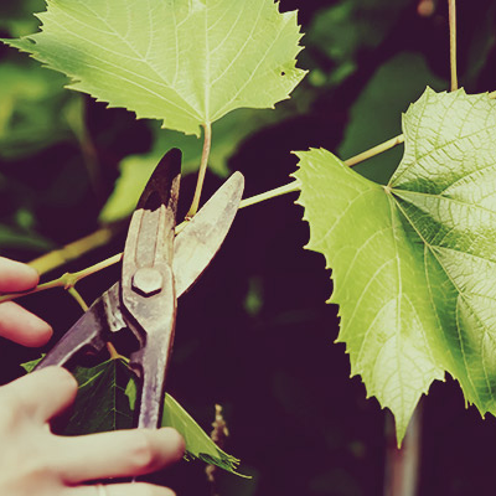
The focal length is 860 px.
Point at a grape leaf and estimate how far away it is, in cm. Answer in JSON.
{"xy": [454, 261], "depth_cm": 32.6}
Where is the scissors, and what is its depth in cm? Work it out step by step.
Location: (154, 280)
Opposite edges: (137, 422), (181, 154)
Apparent size = sqrt((181 - 137)**2 + (422 - 154)**2) = 272 px
Actual size ~ 10.5 cm
Depth = focal length * actual size / apparent size = 860 * 10.5 / 272 = 33.2 cm
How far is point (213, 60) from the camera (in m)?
0.36
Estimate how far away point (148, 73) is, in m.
0.35
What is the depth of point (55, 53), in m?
0.34
